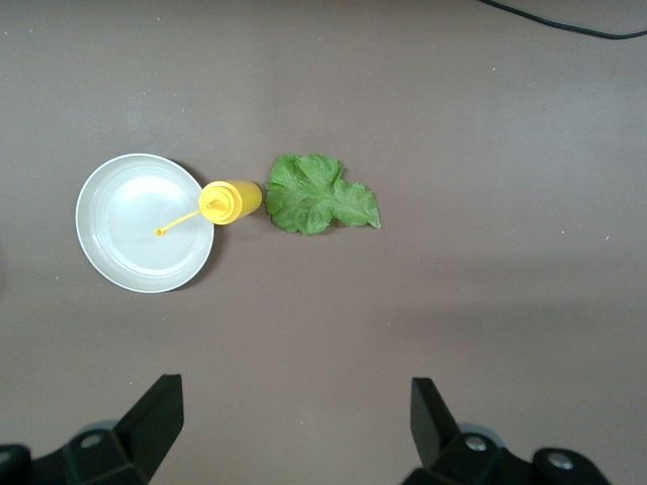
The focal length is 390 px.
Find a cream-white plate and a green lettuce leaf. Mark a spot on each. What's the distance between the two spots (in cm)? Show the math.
Cream-white plate: at (137, 192), depth ≈ 56.0 cm
Green lettuce leaf: at (308, 194), depth ≈ 55.0 cm
Gap in the image plane ≈ 24.6 cm
Depth gap = 56.0 − 55.0 = 1.0 cm
Total distance = √(gap in the image plane² + depth gap²) = √(24.6² + 1.0²) = 24.6 cm
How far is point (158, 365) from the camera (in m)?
0.61
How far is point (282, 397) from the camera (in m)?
0.61
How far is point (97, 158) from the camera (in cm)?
56.0
